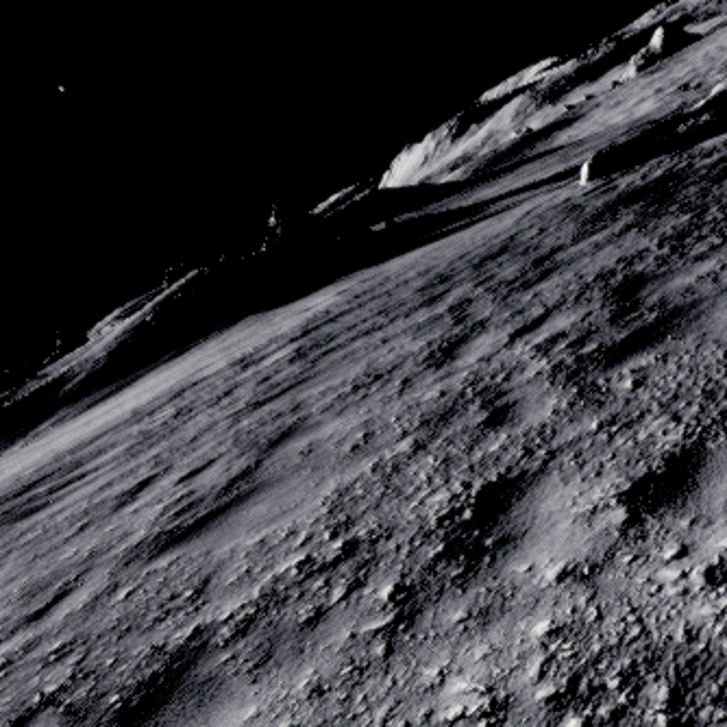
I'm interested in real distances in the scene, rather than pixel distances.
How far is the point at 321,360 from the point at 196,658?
24.8 feet

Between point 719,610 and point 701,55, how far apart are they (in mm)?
90085

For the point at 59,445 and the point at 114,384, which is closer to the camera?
the point at 59,445

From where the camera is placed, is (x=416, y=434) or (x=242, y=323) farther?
(x=242, y=323)

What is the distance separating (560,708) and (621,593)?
619 millimetres

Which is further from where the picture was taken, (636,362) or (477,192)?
(477,192)

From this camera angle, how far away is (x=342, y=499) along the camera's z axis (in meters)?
5.43

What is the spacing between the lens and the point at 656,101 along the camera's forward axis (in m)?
56.4

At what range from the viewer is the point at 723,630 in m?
2.62

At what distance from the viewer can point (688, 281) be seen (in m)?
6.58

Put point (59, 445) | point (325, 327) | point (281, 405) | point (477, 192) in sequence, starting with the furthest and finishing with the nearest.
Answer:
point (477, 192)
point (59, 445)
point (325, 327)
point (281, 405)

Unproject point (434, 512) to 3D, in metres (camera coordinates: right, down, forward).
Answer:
(0.45, 0.92, 4.53)

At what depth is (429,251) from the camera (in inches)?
791

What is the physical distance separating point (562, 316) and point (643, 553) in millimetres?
4514

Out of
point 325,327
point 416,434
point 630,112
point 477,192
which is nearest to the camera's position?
point 416,434

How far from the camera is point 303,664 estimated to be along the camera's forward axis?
12.0 ft

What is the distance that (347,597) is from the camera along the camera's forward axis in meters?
4.05

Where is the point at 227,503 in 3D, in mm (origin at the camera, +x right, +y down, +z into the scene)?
(-1254, 1259, 6610)

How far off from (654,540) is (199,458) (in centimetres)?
657

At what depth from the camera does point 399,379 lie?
8023 mm

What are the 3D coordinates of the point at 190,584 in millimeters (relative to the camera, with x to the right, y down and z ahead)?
(-1250, 1564, 5244)

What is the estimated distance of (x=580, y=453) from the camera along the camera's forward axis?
172 inches

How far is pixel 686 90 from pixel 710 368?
2196 inches
